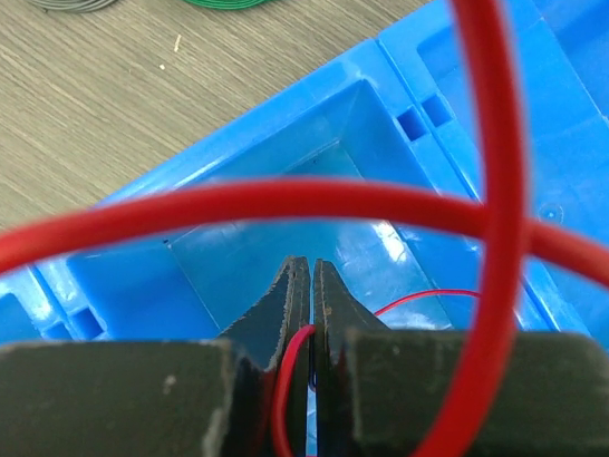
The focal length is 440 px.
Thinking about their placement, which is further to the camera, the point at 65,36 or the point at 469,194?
the point at 65,36

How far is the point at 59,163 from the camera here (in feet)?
0.889

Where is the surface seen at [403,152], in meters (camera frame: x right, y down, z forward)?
(0.039, -0.030, 0.169)

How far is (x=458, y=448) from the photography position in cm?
3.0

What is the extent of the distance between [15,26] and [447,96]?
0.270m

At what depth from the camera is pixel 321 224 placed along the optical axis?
0.883ft

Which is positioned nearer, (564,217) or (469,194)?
(469,194)

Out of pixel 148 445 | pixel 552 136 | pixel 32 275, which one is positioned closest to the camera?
pixel 148 445

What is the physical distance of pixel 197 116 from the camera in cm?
27.1

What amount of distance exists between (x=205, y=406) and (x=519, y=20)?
30.1 centimetres

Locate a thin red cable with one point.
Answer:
(281, 396)

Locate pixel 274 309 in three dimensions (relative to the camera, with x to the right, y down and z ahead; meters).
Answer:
(-0.007, 0.018, 0.099)

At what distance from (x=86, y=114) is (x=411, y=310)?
234 mm

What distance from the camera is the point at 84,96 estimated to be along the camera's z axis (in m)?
0.270

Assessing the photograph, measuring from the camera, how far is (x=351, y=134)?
23.4 cm

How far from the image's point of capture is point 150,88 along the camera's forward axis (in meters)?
0.270

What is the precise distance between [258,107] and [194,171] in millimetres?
33

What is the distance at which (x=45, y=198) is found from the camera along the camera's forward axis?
271 mm
